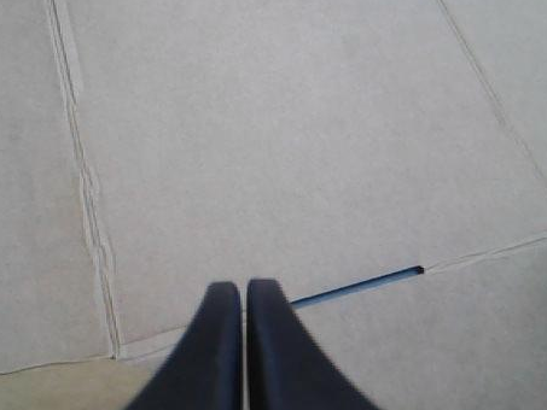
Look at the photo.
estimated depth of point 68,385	210 millimetres.
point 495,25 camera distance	275 millimetres.
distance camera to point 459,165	248 millimetres.
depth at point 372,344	221 millimetres.
